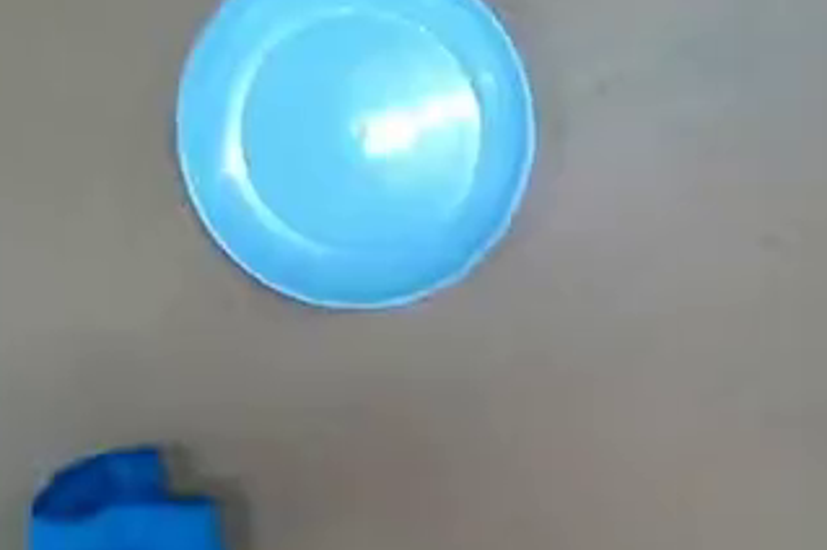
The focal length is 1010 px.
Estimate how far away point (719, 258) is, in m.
0.588
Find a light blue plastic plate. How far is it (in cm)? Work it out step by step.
Location: (356, 136)
Endpoints: (177, 127), (532, 127)
Size in pixels = 532 - 177 = 355 px
Actual size: about 19.7 cm
Depth = focal length * actual size / size in pixels = 1010 * 19.7 / 355 = 56.0 cm
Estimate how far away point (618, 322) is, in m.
0.594
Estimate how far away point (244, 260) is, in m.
0.572
